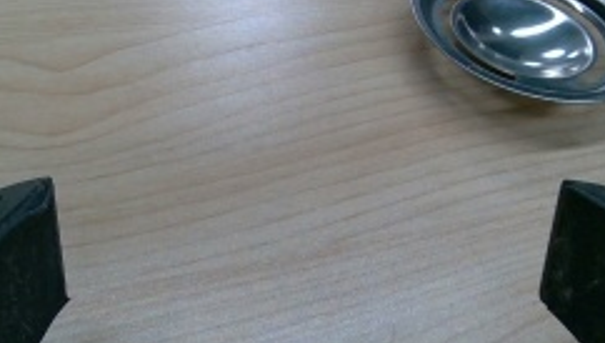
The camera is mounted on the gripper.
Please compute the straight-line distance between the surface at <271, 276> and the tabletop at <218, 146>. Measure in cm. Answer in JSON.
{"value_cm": 4.1}

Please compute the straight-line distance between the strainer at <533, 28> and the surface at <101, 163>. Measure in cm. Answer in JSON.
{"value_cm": 13.7}

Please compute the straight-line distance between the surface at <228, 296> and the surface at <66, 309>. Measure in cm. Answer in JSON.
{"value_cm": 3.5}

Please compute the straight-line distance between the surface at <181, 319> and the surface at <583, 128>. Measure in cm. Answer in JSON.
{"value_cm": 13.1}

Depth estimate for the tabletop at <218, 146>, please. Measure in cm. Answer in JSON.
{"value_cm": 14.6}

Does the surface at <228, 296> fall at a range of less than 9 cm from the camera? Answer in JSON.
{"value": false}

